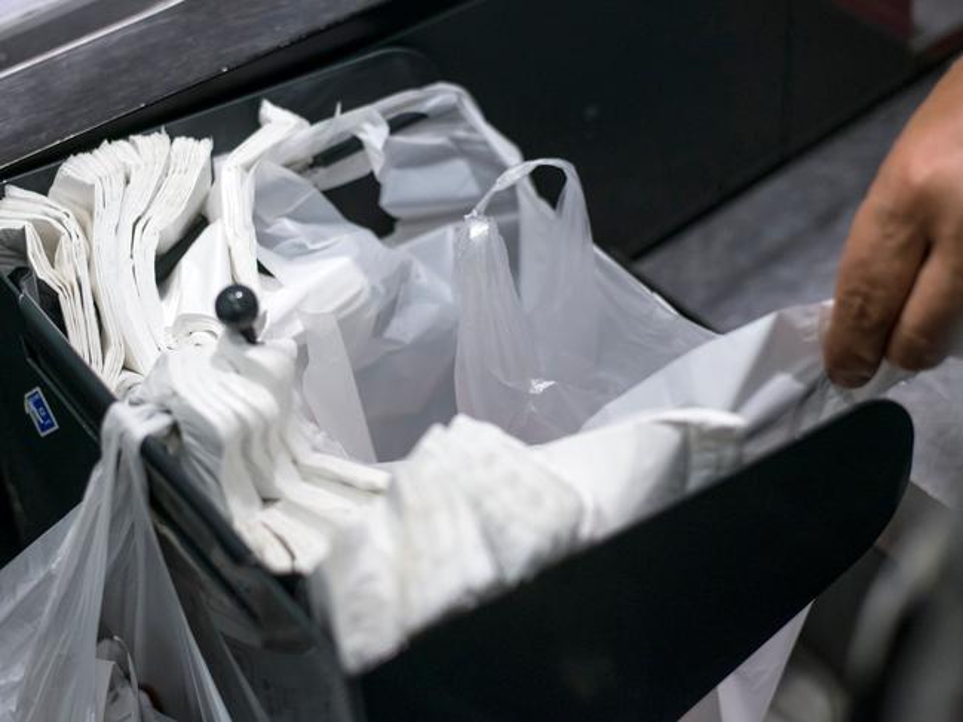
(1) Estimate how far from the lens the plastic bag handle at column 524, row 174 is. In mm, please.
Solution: 945
